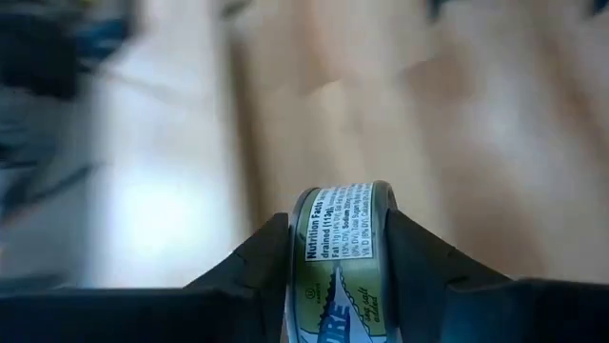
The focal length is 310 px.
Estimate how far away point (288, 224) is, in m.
0.095
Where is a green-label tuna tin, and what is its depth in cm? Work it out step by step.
Pixel: (337, 304)
Endpoints: (290, 264), (386, 261)
Apparent size = sqrt((386 - 290)^2 + (264 - 261)^2) = 96 px
Physical size: about 2.7 cm
Distance = focal length * physical size / apparent size = 310 * 2.7 / 96 = 8.7 cm
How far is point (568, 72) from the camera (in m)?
0.157
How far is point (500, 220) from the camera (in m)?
0.164
